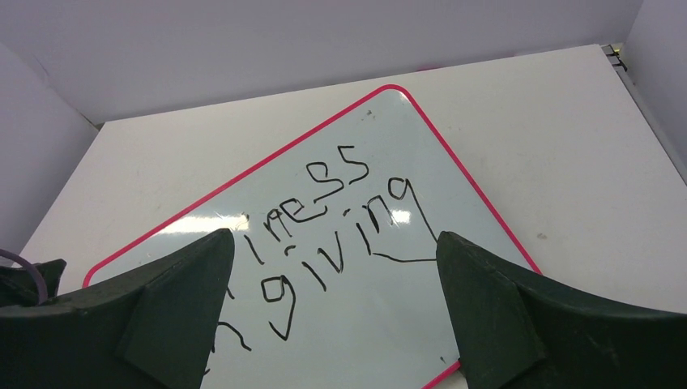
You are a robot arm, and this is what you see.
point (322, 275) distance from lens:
37.2 centimetres
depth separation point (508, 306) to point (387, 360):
28.0 centimetres
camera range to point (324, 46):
69.3 centimetres
